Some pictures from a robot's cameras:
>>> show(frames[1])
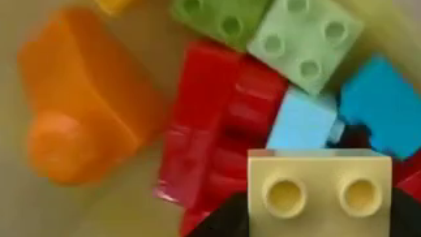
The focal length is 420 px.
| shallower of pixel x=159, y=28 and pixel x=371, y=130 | Pixel x=371, y=130. |
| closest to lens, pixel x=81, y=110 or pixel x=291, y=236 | Pixel x=291, y=236. |
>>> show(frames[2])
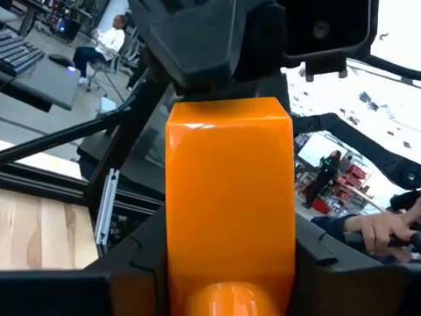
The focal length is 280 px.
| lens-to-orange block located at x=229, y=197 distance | 69 mm. |
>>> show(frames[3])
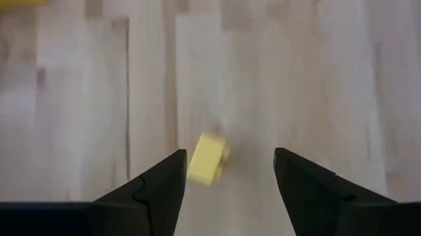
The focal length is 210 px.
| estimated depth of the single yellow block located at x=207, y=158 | 153 mm. |
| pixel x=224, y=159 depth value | 178 mm. |
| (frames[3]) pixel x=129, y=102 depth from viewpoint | 189 mm. |
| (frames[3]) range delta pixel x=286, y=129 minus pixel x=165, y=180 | 113 mm. |
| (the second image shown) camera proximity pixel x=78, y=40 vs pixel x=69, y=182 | Pixel x=69, y=182. |
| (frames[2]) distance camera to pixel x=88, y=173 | 682 mm. |
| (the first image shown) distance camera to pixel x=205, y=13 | 161 mm. |
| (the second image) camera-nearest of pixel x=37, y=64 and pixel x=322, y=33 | Pixel x=322, y=33. |
